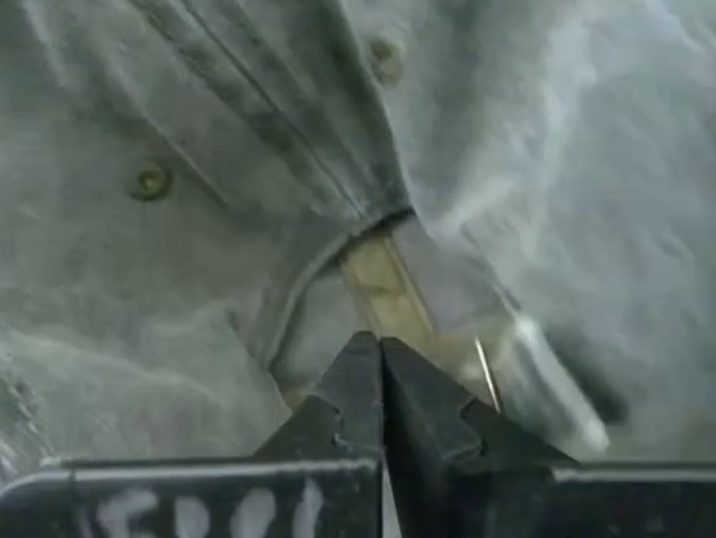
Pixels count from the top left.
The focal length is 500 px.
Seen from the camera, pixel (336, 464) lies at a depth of 0.036 m.
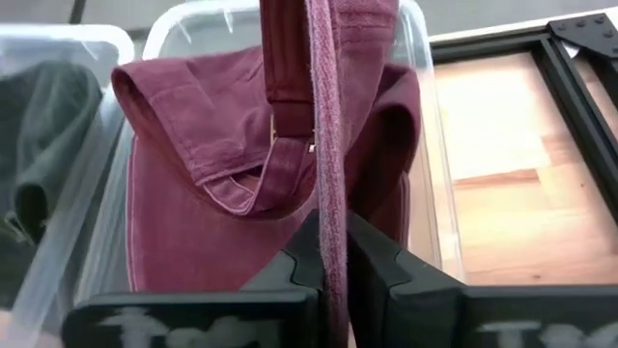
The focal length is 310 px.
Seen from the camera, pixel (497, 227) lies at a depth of 0.289 m.
